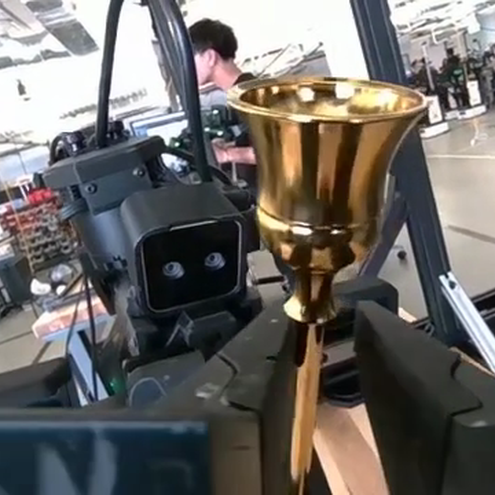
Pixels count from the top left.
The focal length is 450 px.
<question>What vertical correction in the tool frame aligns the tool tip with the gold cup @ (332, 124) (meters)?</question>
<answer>up by 0.050</answer>
